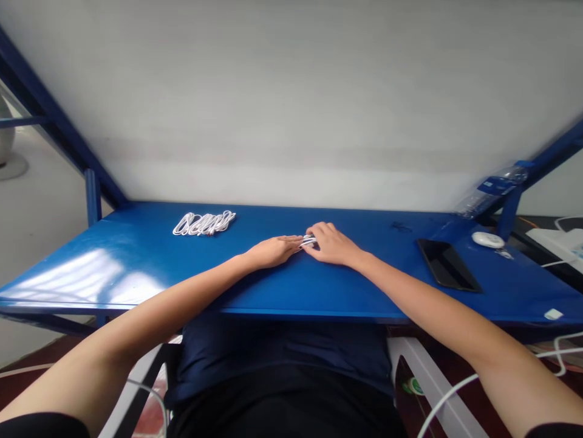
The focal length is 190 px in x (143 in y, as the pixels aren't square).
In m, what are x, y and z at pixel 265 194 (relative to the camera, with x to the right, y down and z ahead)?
(-0.075, -0.094, 0.563)

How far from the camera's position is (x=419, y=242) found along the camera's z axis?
526 mm

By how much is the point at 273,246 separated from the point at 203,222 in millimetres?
241

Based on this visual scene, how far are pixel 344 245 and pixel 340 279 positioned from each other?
0.089m

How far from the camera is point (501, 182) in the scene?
562 millimetres

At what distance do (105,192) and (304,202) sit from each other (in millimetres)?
590

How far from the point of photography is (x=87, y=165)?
495 mm

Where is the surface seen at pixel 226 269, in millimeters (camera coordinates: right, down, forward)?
(-115, 117, 338)

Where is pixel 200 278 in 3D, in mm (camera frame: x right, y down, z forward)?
(-153, 130, 318)

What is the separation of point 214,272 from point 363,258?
286 millimetres

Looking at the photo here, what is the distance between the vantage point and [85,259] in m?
0.563

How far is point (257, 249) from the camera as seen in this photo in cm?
40.2

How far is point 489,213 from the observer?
68.1 centimetres

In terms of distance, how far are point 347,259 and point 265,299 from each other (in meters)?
0.187

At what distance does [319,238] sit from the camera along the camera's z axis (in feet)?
1.373

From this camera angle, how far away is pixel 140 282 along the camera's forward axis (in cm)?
80.2

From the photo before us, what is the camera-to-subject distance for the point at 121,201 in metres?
0.589
